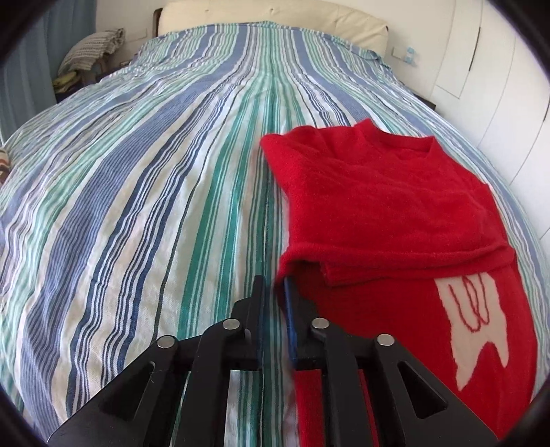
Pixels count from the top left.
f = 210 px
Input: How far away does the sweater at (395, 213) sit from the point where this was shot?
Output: 15.4 centimetres
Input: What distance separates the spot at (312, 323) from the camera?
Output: 8.0 centimetres
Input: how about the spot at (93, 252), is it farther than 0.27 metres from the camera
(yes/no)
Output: no
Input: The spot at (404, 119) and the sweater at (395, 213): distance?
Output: 40.3 centimetres
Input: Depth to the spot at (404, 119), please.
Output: 38.5 centimetres
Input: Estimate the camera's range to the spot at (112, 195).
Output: 15.0 centimetres
